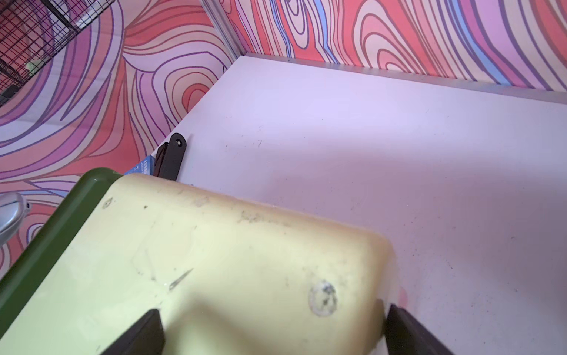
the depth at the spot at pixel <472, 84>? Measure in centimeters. 38.4 cm
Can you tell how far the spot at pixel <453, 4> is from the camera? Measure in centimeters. 34.0 cm
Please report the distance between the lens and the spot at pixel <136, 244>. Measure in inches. 4.9 in
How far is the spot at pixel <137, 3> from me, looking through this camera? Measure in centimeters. 58.4 cm
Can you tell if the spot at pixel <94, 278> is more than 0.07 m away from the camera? yep
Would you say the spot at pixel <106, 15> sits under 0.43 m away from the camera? nope
